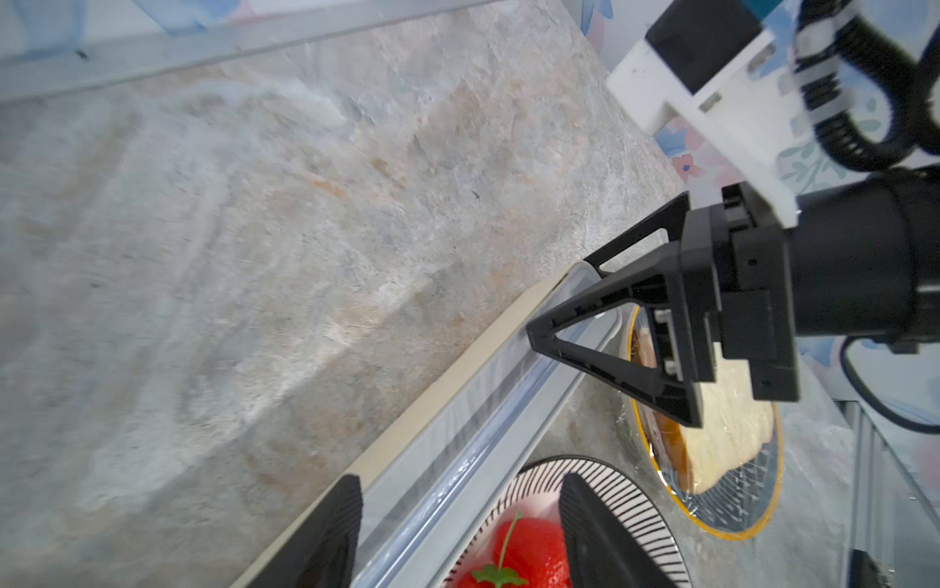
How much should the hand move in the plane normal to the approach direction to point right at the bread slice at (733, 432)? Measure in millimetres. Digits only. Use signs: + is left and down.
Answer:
-225, 128
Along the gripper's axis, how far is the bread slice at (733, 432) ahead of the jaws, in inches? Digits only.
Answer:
5
